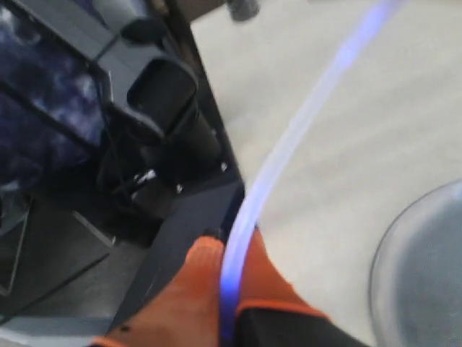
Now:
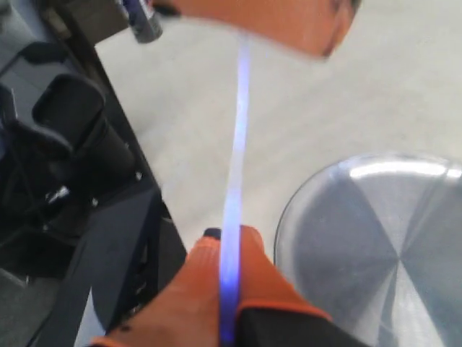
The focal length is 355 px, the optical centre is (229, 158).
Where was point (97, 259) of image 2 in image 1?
[177, 247]
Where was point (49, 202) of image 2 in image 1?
[137, 183]
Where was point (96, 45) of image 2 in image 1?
[191, 23]
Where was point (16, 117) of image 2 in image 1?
[112, 100]
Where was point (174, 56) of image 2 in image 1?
[270, 38]
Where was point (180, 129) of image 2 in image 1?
[270, 119]
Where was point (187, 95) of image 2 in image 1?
[281, 82]
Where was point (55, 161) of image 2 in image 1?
[145, 145]
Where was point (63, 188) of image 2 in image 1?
[151, 171]
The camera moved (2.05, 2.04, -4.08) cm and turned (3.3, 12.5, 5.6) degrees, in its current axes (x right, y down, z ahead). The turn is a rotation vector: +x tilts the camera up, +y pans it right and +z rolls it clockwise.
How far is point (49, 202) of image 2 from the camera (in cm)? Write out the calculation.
Match in image 1: (137, 183)
Lens distortion: small
Without the rotation = (137, 183) rotated by (-3.3, -12.5, -5.6) degrees = (51, 221)
Shift in y = 221 - 202 = 19 px
Pixels from centre = 221 - 158 = 63 px
Depth = (focal length * move down - pixels from centre * move ahead) / shift = (355 * 2.04 - 63 * (-4.08)) / 19 = (724.2 - (-257.04)) / 19 = 981.24 / 19 = 51.6 cm
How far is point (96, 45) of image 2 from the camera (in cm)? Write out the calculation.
Match in image 1: (191, 23)
Lens distortion: small
Without the rotation = (191, 23) rotated by (-3.3, -12.5, -5.6) degrees = (98, 48)
Shift in y = 48 - 45 = 3 px, too small to triangulate
Depth by eye ≈ 88.4 cm
